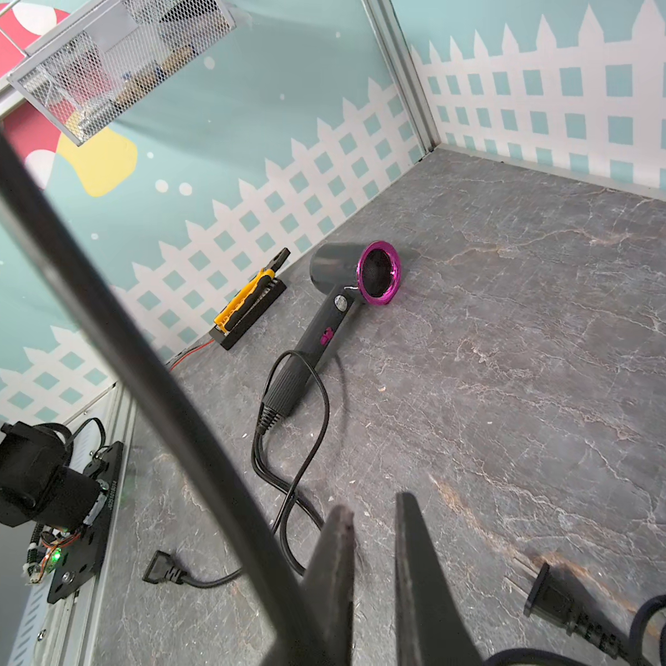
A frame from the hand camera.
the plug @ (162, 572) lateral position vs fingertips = left: 206 mm
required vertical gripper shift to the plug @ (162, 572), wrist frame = down: 285 mm
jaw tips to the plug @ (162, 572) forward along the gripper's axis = 164 mm
